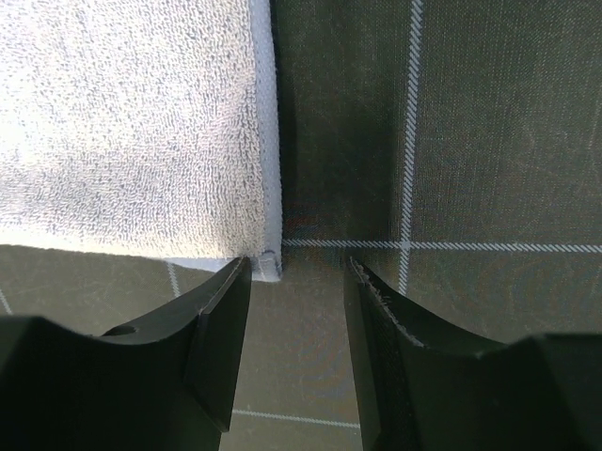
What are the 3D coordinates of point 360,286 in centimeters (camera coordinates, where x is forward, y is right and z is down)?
(11.6, 1.8, 1.9)

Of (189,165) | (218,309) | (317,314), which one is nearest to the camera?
(218,309)

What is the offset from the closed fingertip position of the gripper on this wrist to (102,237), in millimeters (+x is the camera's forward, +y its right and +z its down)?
(5, -82, -13)

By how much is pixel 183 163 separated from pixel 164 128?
1.5 cm

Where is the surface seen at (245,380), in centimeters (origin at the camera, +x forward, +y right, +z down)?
(19.3, -3.0, 8.2)

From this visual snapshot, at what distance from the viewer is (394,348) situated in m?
0.073

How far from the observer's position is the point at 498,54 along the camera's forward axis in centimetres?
11.2

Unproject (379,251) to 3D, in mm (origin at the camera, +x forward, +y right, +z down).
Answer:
(147, 31, 10)

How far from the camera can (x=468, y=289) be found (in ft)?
0.482

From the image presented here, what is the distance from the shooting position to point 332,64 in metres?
0.122

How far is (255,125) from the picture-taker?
12.8cm

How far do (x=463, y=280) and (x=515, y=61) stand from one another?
8.0 centimetres

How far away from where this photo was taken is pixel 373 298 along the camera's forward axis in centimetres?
10.1

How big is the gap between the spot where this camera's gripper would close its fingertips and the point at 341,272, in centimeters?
2.0

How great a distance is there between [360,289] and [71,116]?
5.00 inches

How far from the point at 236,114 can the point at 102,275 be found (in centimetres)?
11.3

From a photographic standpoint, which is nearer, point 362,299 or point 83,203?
point 362,299

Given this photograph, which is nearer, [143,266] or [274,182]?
[274,182]

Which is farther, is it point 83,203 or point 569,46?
point 83,203

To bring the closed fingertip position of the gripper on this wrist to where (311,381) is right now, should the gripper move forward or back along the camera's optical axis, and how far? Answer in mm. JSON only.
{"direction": "forward", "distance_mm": 35}

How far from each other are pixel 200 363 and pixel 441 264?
102 millimetres

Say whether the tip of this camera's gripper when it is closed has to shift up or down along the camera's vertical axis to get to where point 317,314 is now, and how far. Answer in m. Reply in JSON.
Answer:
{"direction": "down", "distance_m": 0.022}

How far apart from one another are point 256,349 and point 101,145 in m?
0.116

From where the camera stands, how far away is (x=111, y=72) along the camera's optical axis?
5.18 inches

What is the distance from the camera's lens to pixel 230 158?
5.30 inches

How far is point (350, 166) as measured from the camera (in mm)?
135

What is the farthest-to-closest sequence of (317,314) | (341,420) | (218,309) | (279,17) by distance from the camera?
(341,420), (317,314), (279,17), (218,309)
